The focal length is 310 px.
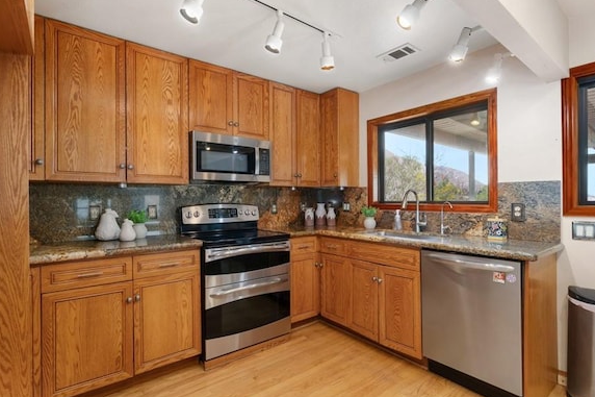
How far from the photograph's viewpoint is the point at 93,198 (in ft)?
8.04

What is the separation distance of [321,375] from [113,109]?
2.38 metres

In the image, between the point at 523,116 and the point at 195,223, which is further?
the point at 195,223

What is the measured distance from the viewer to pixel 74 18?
6.66 feet

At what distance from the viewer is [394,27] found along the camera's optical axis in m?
2.03

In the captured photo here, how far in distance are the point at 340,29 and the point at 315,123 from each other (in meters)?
1.39

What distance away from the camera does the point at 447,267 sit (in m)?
1.98

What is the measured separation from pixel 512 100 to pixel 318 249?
200cm

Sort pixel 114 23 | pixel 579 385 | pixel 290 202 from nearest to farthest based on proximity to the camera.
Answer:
pixel 579 385 < pixel 114 23 < pixel 290 202

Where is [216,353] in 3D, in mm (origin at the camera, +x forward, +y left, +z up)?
(2322, 593, -1147)

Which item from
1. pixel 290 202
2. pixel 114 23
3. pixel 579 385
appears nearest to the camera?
pixel 579 385

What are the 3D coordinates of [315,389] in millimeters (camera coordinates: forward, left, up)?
(2022, -122, -1244)

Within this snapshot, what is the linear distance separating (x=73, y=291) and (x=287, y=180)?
191cm

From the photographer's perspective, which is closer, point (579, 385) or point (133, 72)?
point (579, 385)

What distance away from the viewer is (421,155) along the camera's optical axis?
9.76 ft

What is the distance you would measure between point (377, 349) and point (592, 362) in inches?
53.1

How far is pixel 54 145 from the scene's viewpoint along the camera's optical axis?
81.3 inches

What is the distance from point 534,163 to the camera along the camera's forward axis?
210 centimetres

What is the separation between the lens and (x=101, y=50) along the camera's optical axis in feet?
7.26

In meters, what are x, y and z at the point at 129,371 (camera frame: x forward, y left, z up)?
(2.04, 1.08, -1.11)

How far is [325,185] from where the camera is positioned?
3400 millimetres

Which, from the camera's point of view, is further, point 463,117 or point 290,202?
point 290,202

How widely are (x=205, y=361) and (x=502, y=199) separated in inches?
98.3
